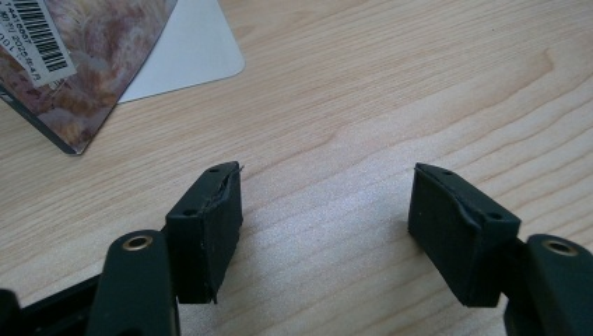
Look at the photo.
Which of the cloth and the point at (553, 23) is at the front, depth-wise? Not in frame
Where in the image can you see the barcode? (41, 39)
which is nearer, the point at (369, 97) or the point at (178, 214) point at (178, 214)
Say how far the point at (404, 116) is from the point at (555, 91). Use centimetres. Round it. 8
